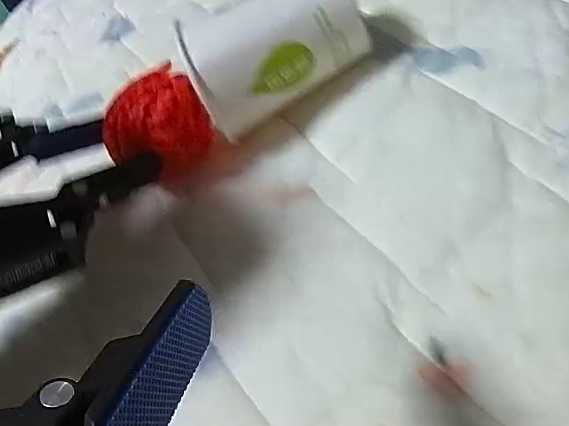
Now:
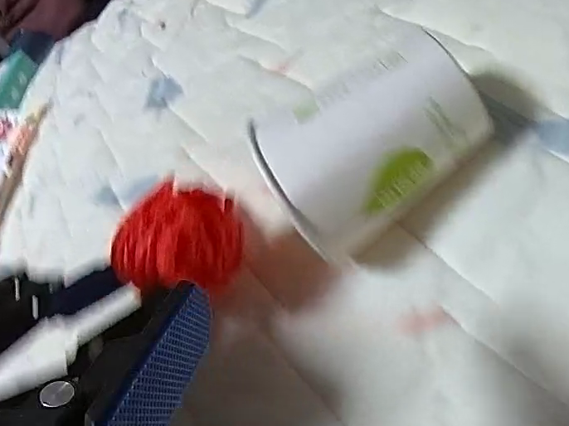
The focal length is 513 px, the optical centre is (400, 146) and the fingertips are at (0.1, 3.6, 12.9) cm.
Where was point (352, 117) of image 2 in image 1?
[255, 13]
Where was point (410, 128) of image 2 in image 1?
[299, 27]
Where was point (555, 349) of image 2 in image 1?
[395, 219]
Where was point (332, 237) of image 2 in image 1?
[226, 107]
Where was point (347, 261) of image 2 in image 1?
[237, 141]
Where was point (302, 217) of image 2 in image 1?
[206, 89]
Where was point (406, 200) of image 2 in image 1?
[291, 94]
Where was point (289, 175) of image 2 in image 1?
[201, 53]
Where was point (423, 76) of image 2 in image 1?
out of view
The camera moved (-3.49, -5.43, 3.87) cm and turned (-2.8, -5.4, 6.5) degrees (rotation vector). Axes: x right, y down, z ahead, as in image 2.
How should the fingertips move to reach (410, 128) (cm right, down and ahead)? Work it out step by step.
Same point in image 1: (299, 27)
Lens distortion: small
Corrected for the turn = (299, 27) rotated by (2.8, 5.4, -6.5) degrees = (333, 12)
Parallax in y = 12 - 128 = -116 px
Pixels from centre = 12 - 146 = -134 px
Depth = (focal length * move down - pixels from centre * move ahead) / parallax = (513 * (-5.43) - (-134) * 3.87) / (-116) = (-2785.59 - (-518.58)) / (-116) = -2267.01 / (-116) = 19.5 cm
Right of the camera = (x - centre x) * depth / focal length = (410 - 400) * 19.5 / 513 = 0.4 cm
Down from the camera = (y - centre y) * depth / focal length = (128 - 146) * 19.5 / 513 = -0.7 cm
From the fingertips = (right, down, depth) - fingertips = (0.4, -0.7, 19.5) - (0.1, 3.6, 12.9) = (0.3, -4.3, 6.6) cm
Between the fingers? no
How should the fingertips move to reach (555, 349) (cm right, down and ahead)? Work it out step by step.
Same point in image 1: (395, 219)
Lens distortion: too large to triangulate
Estimated depth ~ 16.6 cm
Right of the camera ~ 5.5 cm
Down from the camera ~ 7.2 cm
From the fingertips = (right, down, depth) - fingertips = (5.5, 7.2, 16.6) - (0.1, 3.6, 12.9) = (5.4, 3.6, 3.7) cm
Between the fingers? no
